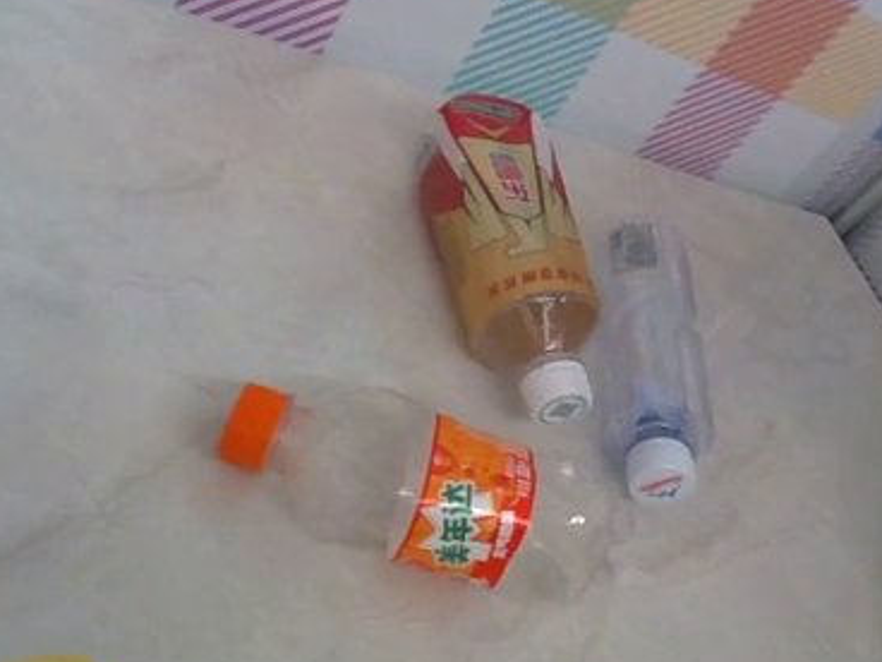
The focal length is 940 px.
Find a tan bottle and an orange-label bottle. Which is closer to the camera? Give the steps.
Tan bottle: pixel (509, 248), depth ≈ 44.0 cm
Orange-label bottle: pixel (446, 507), depth ≈ 33.2 cm
Depths: 33.2 < 44.0
Closer to the camera: orange-label bottle
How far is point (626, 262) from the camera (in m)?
0.520
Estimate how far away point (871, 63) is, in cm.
74.3
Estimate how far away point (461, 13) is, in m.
0.582
